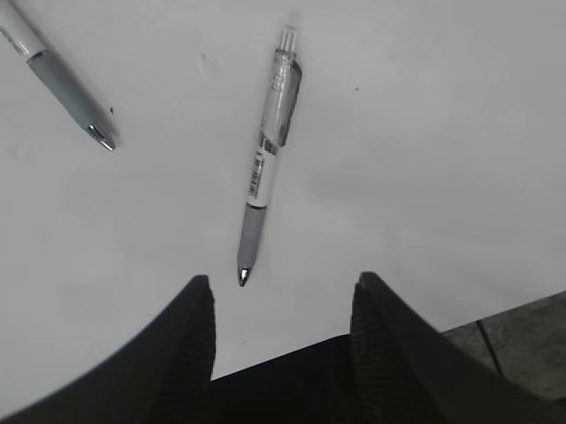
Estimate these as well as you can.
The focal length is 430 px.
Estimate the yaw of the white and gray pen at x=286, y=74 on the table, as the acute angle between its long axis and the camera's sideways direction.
Approximately 78 degrees.
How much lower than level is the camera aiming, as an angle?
Approximately 65 degrees.
